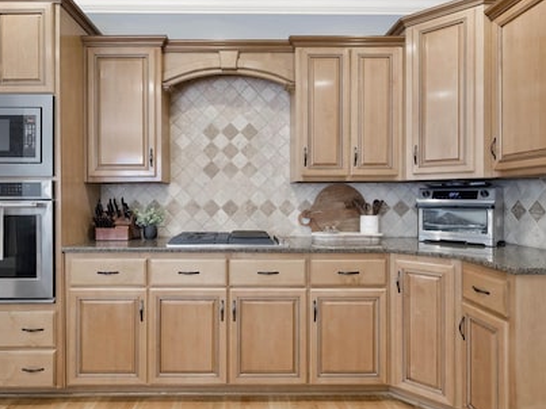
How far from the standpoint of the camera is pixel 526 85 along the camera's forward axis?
7.75ft

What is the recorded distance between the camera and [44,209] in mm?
2633

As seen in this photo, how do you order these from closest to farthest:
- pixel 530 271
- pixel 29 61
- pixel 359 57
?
pixel 530 271
pixel 29 61
pixel 359 57

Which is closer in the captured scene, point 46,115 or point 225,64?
point 46,115

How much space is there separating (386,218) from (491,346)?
1384 mm

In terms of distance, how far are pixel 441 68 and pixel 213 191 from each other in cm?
176

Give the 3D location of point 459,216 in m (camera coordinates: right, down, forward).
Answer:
(1.17, 0.07, 2.96)

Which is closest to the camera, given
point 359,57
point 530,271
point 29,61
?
point 530,271

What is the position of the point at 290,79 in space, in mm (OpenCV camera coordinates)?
(117, -871, 3187)

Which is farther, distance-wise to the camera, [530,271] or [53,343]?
[53,343]

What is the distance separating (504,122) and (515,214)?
73 centimetres

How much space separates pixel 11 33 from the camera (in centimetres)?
262

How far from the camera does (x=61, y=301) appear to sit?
2.69 metres

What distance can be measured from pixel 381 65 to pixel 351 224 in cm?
115

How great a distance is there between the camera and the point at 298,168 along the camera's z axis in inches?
125

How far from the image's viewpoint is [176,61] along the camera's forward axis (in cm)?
314

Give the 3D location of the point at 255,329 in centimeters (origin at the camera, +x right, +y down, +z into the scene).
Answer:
(-11, 76, 280)

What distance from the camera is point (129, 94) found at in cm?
305

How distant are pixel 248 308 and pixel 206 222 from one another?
2.95 feet

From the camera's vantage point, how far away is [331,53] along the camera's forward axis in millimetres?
3110

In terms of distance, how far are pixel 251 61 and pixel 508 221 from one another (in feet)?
6.60

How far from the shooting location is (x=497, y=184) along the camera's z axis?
317 centimetres
